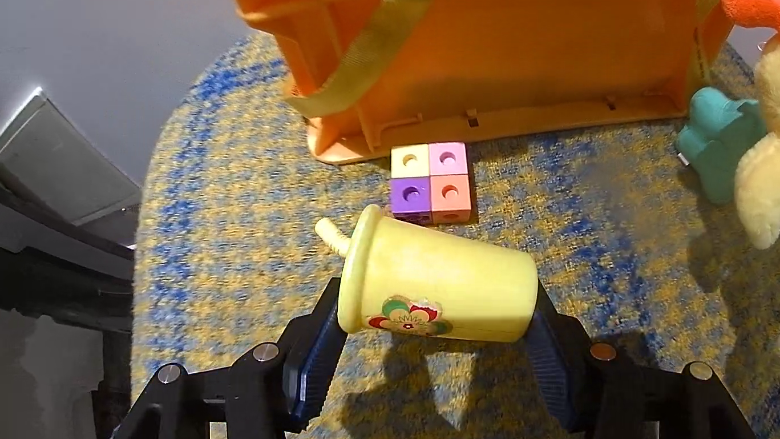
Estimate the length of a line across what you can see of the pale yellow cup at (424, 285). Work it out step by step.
Physical size ≈ 3.2 cm
Opposite edges: (422, 334), (428, 228)
Apparent size = √((428 − 422)² + (334 − 228)²) = 106 px
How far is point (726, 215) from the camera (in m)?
0.17
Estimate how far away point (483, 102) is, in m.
0.20
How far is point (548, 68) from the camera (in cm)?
17.5
